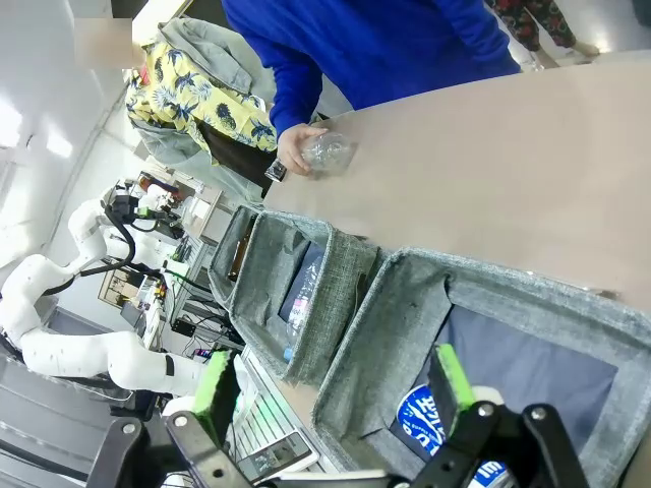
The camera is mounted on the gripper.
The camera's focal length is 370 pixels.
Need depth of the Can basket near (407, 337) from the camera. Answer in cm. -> 40.4 cm
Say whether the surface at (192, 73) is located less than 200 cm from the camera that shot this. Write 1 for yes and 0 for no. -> 1
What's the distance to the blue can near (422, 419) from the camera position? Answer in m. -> 0.295 m
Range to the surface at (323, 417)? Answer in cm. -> 37.0 cm
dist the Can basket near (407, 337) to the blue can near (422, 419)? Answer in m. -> 0.120 m
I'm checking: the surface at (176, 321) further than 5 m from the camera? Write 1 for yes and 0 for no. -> 0
